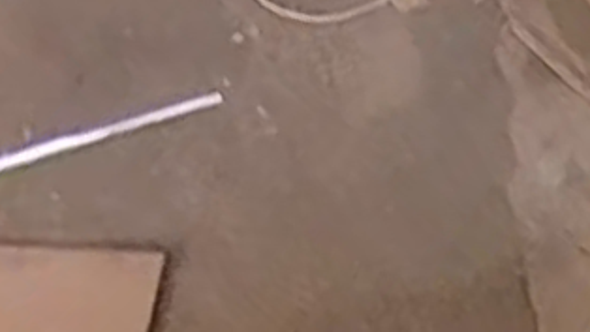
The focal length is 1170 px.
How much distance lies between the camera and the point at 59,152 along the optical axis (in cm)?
196.3

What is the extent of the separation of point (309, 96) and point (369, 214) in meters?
0.276

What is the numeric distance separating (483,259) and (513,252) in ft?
0.160

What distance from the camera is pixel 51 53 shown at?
2140mm

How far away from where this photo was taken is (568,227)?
5.863 ft

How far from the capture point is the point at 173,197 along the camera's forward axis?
189.8 cm

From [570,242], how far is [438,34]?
0.515 meters

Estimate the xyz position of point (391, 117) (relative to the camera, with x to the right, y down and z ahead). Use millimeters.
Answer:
(162, -82, 1963)

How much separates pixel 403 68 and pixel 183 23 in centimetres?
41.8

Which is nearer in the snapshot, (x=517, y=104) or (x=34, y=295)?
(x=34, y=295)

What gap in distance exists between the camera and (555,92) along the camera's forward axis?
200.9 centimetres

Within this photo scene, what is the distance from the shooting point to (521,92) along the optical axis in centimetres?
200.6

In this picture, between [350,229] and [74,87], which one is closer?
[350,229]

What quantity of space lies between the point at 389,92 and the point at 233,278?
43.5cm

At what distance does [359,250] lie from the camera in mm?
1805

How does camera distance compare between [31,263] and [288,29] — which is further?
[288,29]

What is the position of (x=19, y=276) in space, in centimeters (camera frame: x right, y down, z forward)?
(-40.5, 16.4, 181.1)

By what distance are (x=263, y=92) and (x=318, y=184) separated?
0.221m

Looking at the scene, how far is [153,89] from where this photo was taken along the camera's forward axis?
6.725 feet

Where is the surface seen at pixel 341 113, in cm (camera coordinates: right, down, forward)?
(7.7, -8.8, 196.9)

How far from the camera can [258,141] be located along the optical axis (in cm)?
195.7
